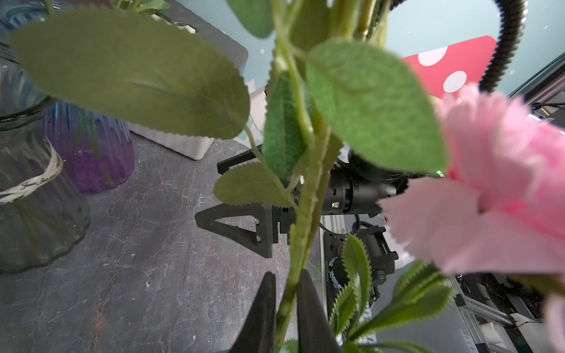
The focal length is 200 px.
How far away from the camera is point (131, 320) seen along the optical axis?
0.252 meters

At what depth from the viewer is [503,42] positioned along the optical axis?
0.119 metres

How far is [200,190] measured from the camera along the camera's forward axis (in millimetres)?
420

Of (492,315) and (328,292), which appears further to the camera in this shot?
(492,315)

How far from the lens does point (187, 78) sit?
0.212 feet

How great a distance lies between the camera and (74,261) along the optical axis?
0.849ft

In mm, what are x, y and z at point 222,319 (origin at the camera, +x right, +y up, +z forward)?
(-96, -211, 299)

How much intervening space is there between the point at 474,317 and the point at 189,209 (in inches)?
33.90

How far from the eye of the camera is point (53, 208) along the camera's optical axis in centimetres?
20.8

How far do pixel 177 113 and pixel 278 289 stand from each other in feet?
1.231

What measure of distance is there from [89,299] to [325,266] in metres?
0.398

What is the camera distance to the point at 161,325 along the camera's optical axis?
10.34 inches

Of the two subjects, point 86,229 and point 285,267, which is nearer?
point 86,229

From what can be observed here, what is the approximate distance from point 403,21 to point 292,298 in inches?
21.05

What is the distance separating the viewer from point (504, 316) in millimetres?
652

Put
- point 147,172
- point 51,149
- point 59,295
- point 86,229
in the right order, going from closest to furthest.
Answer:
point 51,149 → point 59,295 → point 86,229 → point 147,172

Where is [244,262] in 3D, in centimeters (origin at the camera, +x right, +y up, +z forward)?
(-7.6, -16.1, 37.0)
